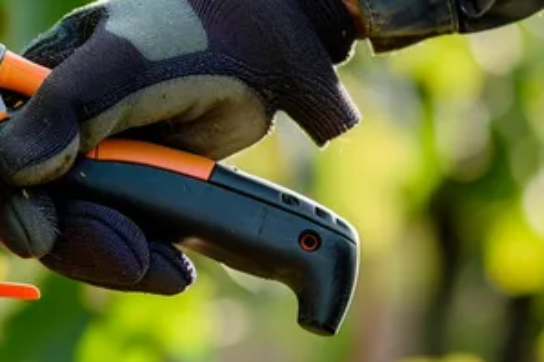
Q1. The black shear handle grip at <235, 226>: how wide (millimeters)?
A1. About 30 millimeters across.

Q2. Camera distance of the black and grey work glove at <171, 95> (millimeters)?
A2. 951 millimeters.

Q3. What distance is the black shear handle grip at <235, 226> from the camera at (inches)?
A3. It's 36.4 inches away.

